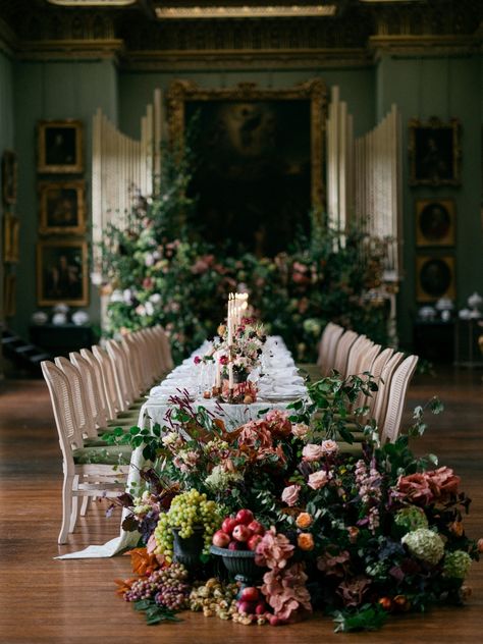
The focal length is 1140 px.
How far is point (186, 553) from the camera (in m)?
5.223
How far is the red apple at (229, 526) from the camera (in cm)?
506.2
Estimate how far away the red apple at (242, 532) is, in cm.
496.1
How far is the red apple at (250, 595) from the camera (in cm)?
487.9
